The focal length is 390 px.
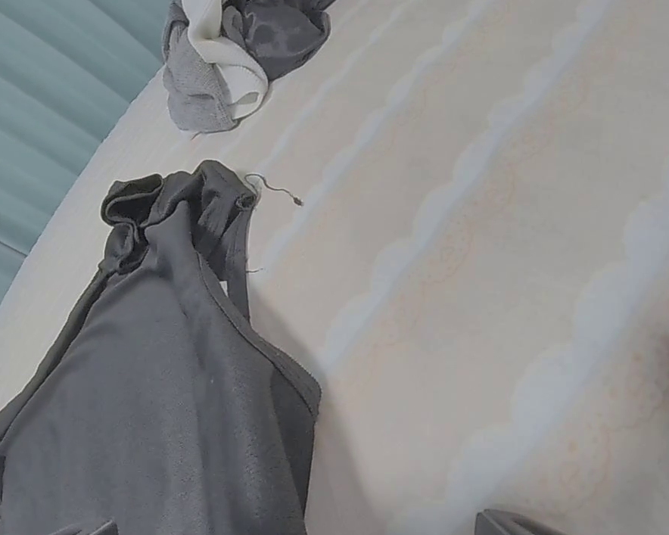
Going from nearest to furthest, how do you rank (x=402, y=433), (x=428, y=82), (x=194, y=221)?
(x=402, y=433)
(x=428, y=82)
(x=194, y=221)

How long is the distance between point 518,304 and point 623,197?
0.168ft

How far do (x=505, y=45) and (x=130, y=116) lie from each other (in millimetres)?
1033

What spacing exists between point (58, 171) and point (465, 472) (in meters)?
1.754

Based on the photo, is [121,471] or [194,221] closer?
[121,471]

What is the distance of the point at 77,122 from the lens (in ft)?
4.312

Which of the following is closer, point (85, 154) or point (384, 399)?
point (384, 399)

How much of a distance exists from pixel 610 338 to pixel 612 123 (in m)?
0.085

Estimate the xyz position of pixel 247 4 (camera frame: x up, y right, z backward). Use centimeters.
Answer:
(24.7, -7.3, -33.0)

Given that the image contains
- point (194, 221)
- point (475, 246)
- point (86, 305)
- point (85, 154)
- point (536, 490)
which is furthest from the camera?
point (85, 154)

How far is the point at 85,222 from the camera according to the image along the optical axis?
1.999ft

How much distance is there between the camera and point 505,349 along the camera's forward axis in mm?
115

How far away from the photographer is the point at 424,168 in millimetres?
178

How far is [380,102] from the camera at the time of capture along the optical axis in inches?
8.97

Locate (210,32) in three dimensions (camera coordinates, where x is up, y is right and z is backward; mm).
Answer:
(215, -105, -323)

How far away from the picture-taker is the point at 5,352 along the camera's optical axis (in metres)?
0.629

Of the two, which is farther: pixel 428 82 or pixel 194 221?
pixel 194 221

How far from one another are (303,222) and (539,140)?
11.9 centimetres

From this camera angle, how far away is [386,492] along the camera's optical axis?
0.112 meters

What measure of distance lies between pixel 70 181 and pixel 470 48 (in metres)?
1.669

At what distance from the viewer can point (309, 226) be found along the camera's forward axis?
205 millimetres

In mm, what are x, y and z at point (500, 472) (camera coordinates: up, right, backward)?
(-55, 48, -97)

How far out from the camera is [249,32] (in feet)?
1.101
